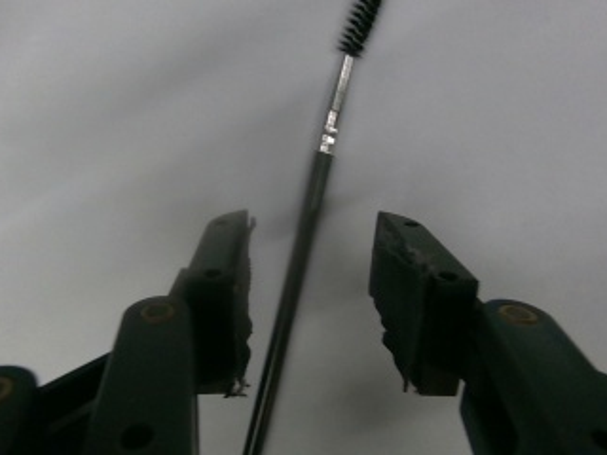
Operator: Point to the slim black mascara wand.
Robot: (300, 236)
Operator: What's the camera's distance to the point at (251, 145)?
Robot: 0.131 metres
